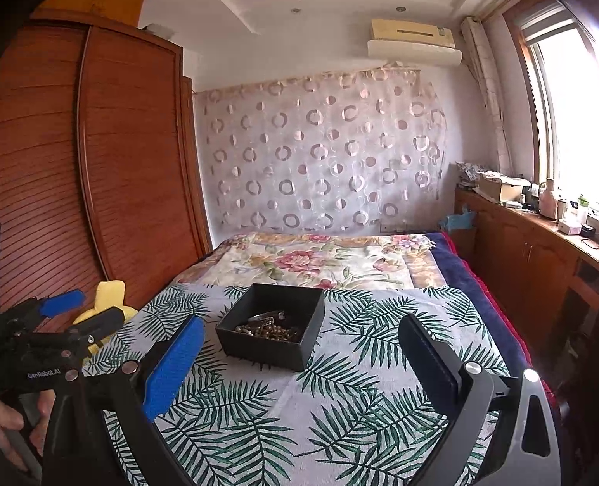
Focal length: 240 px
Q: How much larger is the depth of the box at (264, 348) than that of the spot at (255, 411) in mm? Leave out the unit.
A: 56
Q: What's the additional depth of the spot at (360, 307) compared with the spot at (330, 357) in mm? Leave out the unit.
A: 99
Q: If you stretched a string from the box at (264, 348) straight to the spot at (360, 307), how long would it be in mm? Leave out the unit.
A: 195
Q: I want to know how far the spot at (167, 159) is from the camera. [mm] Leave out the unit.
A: 1123
